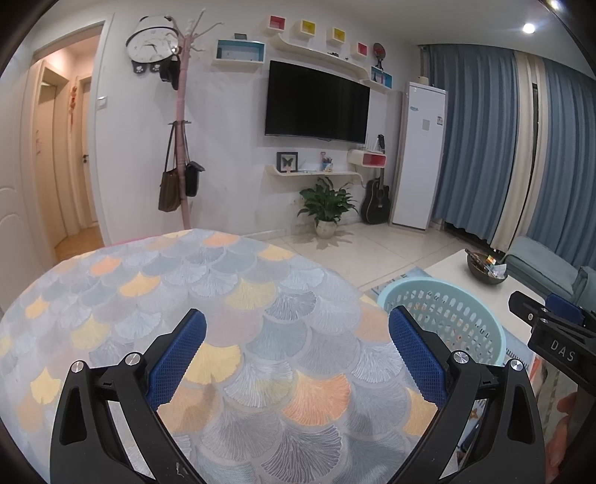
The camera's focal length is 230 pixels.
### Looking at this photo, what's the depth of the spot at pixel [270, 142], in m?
1.625 m from the camera.

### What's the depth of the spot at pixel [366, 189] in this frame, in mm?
Around 2343 mm.

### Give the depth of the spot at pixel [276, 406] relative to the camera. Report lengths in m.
Maybe 0.132 m.

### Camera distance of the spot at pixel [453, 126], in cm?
Its depth is about 187.6 cm.

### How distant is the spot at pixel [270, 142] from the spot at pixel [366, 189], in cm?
I'd say 120.6 cm.

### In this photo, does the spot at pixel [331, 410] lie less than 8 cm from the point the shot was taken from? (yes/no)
no

